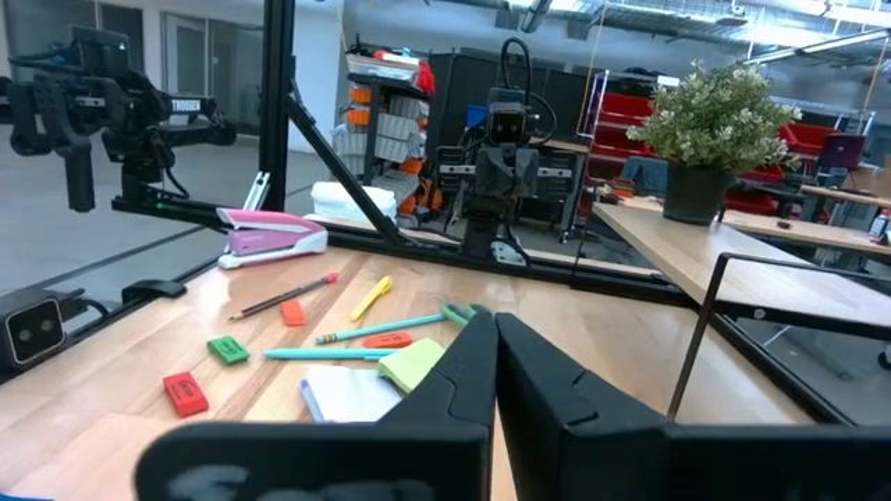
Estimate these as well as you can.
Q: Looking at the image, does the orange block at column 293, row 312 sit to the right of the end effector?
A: no
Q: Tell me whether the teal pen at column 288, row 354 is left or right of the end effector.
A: left
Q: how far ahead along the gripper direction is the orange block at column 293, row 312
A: 35.5 cm
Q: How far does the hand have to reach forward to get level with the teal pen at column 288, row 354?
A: 26.9 cm
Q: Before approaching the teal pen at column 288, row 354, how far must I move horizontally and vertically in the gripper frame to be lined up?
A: 16.1 cm to the left, 18.4 cm down
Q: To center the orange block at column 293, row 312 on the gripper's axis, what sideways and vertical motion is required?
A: 18.5 cm to the left, 18.6 cm down
